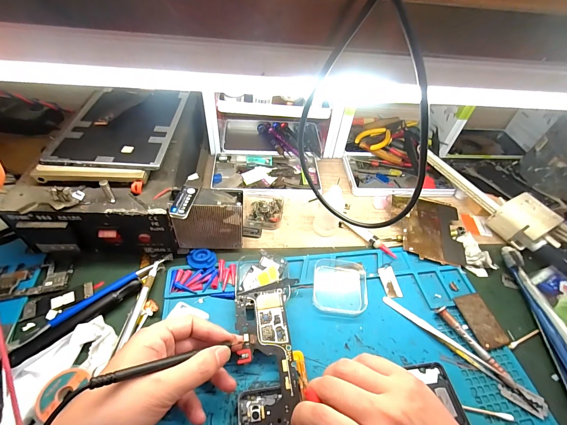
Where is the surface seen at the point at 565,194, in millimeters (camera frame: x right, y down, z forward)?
(463, -29, 461)

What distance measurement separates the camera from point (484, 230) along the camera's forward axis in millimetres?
438

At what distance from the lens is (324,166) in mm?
511

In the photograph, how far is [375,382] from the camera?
0.215 meters

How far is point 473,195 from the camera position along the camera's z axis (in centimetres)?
44.0

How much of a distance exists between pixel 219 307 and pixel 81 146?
24.4 cm

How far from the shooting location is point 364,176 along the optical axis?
19.44 inches

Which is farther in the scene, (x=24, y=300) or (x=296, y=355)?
(x=24, y=300)

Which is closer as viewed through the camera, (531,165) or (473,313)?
(473,313)

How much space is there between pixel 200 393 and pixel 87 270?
20.3 cm

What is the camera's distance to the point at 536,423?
10.62 inches

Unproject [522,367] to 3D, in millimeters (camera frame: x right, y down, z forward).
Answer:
(257, 167, 302)

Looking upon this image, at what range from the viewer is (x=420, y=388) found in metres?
0.217

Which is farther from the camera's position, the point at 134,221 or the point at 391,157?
the point at 391,157

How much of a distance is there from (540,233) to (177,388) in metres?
0.467

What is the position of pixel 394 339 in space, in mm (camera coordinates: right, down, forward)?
(123, 141, 311)

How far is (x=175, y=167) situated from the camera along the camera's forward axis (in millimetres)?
346

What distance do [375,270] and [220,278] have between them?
198 millimetres

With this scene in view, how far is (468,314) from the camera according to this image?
0.332 m

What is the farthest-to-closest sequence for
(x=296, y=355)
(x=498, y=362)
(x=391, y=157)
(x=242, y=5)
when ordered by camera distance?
(x=391, y=157) > (x=242, y=5) > (x=498, y=362) > (x=296, y=355)

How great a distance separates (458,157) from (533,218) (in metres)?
0.204

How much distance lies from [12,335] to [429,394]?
15.49 inches

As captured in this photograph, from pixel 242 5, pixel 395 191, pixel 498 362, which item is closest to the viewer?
pixel 498 362
